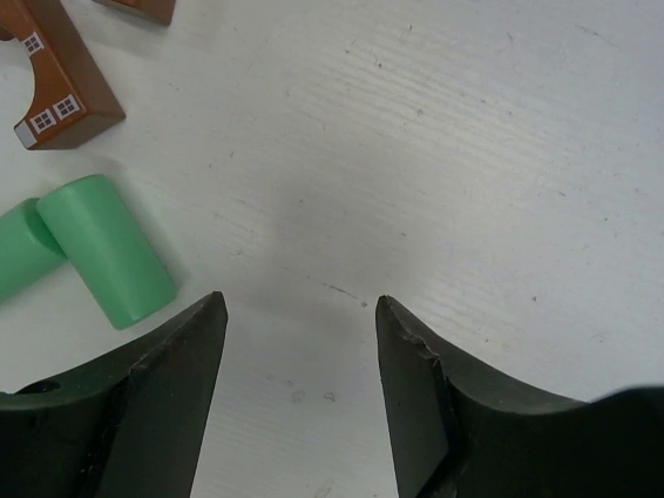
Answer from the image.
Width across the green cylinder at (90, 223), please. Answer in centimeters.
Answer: 2.9 cm
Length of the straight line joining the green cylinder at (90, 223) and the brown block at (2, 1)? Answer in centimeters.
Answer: 8.0 cm
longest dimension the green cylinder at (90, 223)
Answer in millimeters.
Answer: 59 mm
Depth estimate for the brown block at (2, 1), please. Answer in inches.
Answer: 6.2 in
